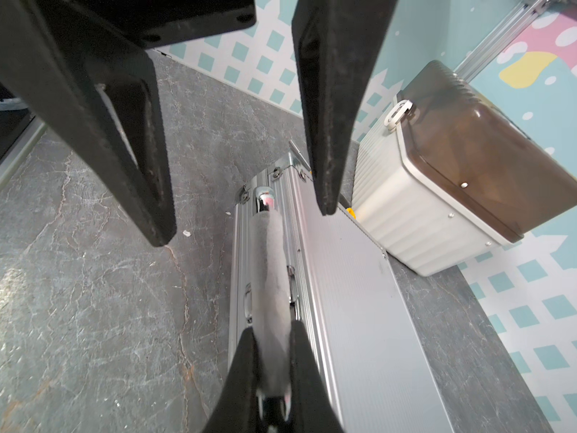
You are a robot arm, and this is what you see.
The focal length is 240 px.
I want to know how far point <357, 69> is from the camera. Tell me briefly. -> The range from the camera to point <357, 69> is 69 millimetres.
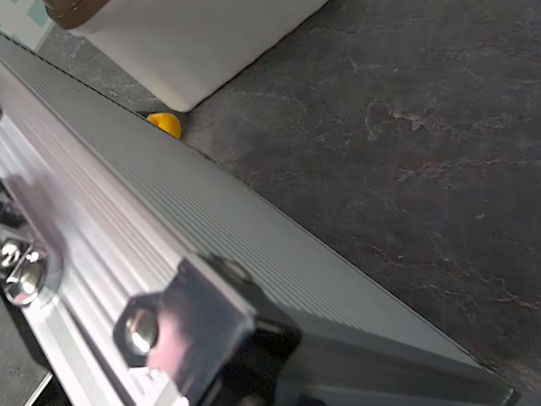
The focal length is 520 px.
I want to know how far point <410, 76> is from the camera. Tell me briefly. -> The range from the camera to point <410, 76> is 369 millimetres.
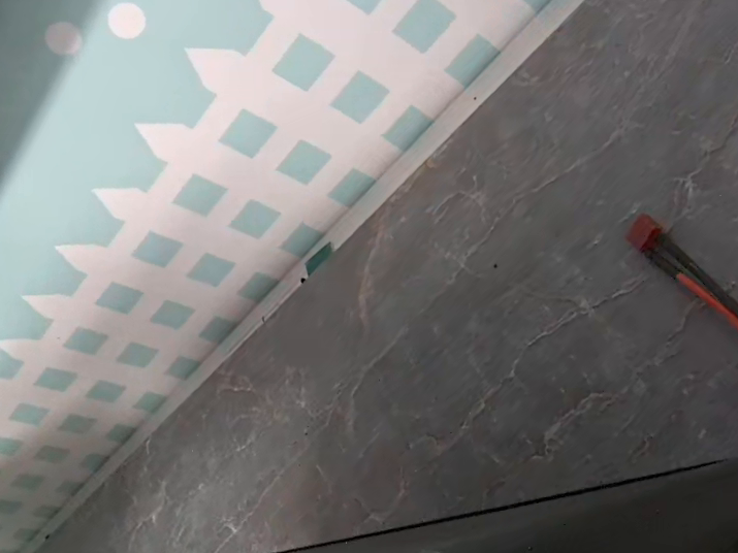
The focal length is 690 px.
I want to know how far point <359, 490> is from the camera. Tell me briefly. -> The range from the camera to point <359, 490> is 439 millimetres.
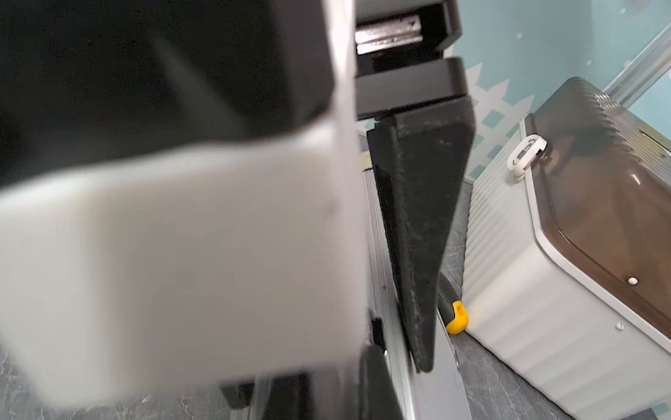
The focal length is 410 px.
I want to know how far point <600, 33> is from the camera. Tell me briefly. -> The range from the camera to point <600, 33> is 625 millimetres.
